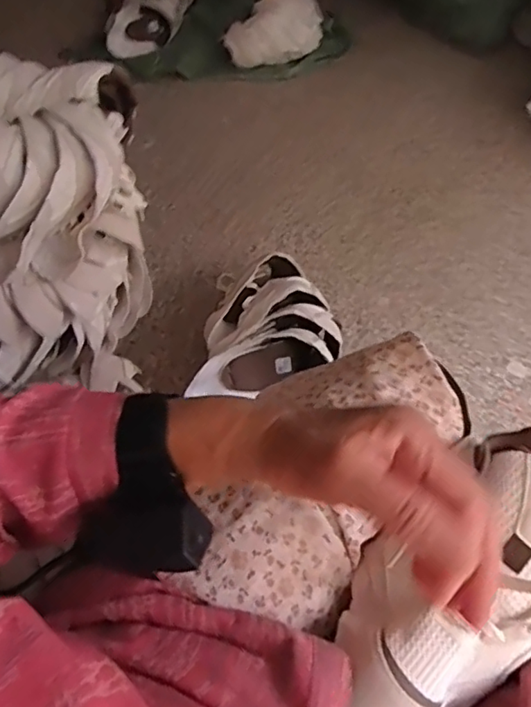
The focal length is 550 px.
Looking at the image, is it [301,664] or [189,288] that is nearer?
[301,664]

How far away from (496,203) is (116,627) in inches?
45.43

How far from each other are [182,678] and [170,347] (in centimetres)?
70.5

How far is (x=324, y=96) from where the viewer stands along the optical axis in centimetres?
138.6

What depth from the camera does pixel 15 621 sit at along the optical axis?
0.240m

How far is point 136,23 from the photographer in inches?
56.51

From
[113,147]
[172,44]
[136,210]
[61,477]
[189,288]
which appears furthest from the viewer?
[172,44]

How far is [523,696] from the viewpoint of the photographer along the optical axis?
1.272 feet

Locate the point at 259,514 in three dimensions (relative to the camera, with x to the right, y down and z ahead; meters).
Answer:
(-0.006, 0.113, 0.420)

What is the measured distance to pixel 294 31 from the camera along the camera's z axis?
4.753 ft

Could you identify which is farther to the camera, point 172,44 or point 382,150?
point 172,44

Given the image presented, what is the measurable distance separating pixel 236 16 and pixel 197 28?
0.123m

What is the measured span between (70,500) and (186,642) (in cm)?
12.2

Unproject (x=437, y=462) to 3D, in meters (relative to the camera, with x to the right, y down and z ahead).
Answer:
(0.076, 0.047, 0.269)

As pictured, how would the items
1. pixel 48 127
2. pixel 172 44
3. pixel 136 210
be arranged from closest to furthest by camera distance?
pixel 48 127
pixel 136 210
pixel 172 44

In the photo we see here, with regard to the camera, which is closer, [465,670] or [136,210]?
[465,670]

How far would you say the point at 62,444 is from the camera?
308 millimetres

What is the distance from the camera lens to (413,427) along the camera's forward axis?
0.906 ft

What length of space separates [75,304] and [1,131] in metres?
0.230

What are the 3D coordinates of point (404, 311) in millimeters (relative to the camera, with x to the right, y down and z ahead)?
(252, -83, 1052)

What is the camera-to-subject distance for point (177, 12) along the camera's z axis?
1485mm

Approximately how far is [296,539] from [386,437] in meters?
0.173

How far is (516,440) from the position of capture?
457mm
